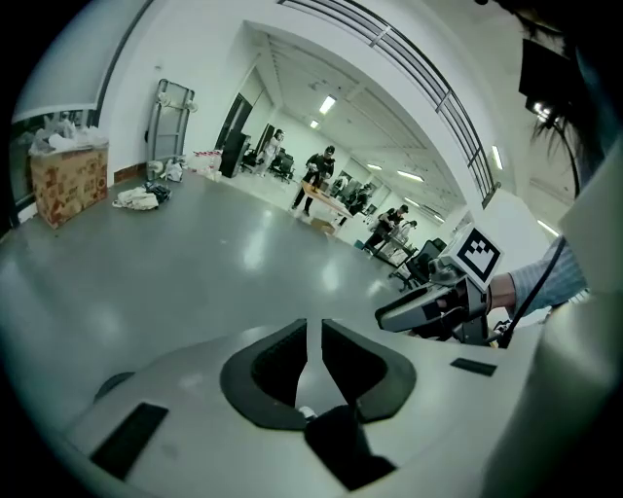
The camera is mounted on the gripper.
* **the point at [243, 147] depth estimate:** 2.76 meters
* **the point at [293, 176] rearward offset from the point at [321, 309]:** 4.82 meters
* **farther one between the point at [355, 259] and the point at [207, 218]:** The point at [355, 259]
